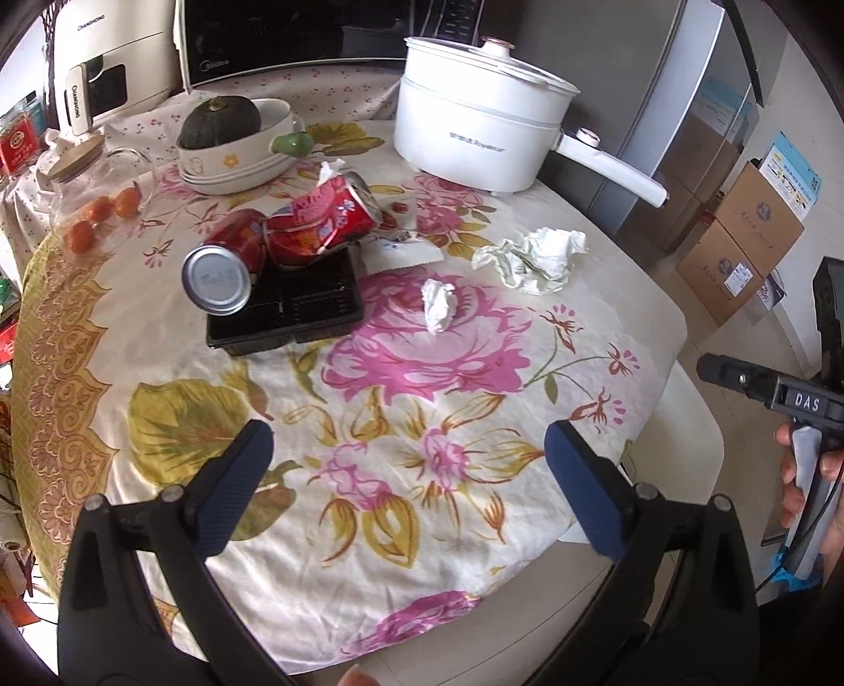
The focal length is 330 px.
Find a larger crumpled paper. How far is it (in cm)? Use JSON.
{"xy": [533, 255], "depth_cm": 26.8}
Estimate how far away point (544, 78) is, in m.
0.237
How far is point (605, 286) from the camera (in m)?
0.328
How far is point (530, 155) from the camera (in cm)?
34.0
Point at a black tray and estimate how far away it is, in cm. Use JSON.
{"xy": [310, 311], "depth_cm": 25.0}
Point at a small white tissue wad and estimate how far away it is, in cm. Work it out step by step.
Position in the image: (440, 305)
Edges: (436, 281), (444, 330)
Span in the image = √((444 − 436)² + (330 − 281)²) = 50 px
Real span ≈ 3.8 cm
Depth = focal length × real span / span in the image = 330 × 3.8 / 50 = 25.1 cm
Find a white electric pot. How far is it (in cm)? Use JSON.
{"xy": [474, 136], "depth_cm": 31.3}
